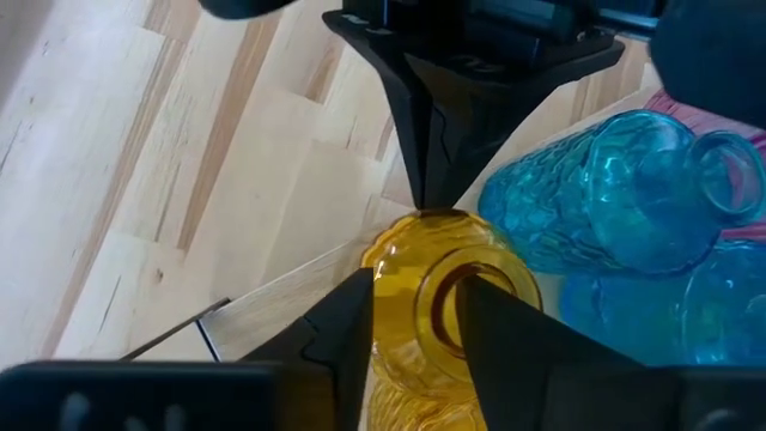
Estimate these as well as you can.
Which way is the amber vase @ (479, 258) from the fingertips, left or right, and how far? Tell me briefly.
For the amber vase @ (479, 258): 1.7 centimeters to the right.

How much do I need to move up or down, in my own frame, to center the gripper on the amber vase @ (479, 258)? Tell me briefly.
Moving 0.7 centimeters up aligns it.

